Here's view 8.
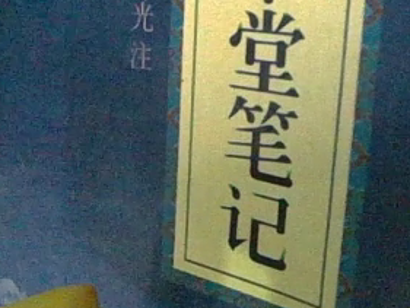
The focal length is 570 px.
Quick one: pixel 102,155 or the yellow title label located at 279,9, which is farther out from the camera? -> The farther one is pixel 102,155.
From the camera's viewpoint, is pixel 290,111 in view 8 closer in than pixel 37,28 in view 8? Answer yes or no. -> Yes.
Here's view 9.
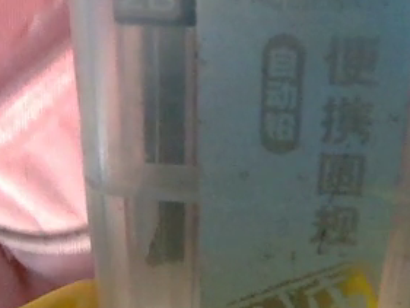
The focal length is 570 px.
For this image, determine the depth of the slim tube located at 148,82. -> About 2.7 inches.
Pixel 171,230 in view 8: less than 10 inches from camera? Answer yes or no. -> Yes.
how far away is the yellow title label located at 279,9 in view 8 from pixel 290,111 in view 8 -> Close to 0.6 inches.
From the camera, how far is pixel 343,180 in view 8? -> Around 3.2 inches.
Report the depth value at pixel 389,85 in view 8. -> Approximately 3.0 inches.
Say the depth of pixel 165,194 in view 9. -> That's 2.9 inches.
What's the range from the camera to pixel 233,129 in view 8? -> That's 3.6 inches.
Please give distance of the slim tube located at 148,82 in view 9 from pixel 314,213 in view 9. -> Roughly 1.0 inches.
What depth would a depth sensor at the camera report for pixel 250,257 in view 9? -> 2.9 inches or so.
